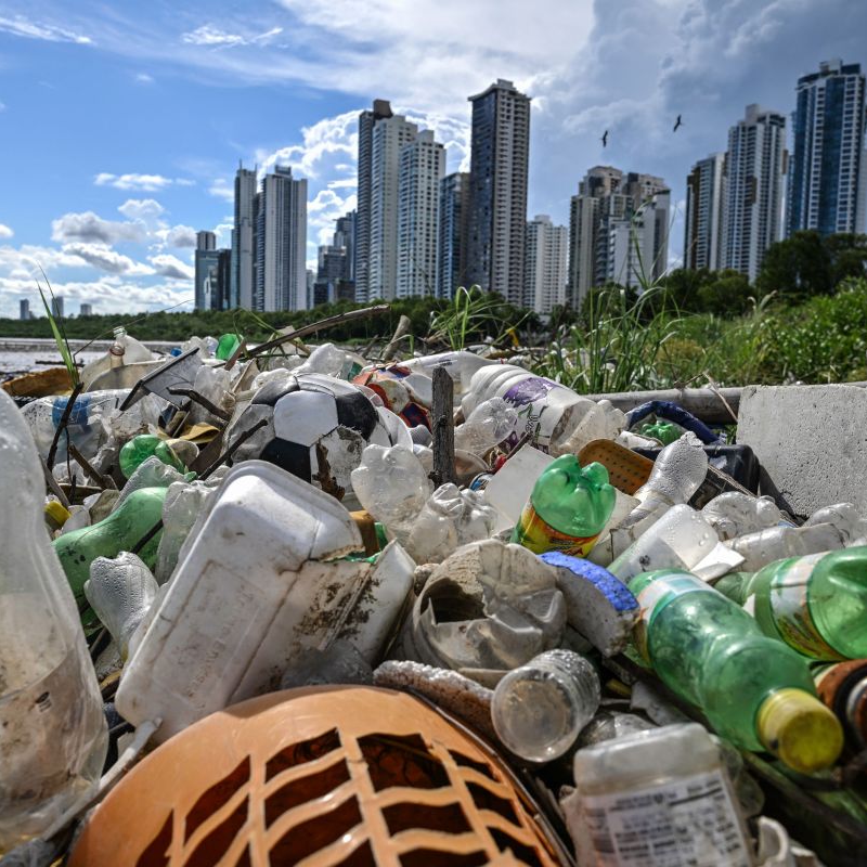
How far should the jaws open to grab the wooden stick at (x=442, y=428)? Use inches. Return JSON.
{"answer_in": 1.0}
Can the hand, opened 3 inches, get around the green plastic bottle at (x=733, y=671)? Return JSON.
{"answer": true}
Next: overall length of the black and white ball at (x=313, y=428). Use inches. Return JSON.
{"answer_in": 8.8}
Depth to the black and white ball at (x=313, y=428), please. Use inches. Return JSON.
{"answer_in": 50.1}
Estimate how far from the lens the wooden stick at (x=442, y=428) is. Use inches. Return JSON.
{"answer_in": 47.2}
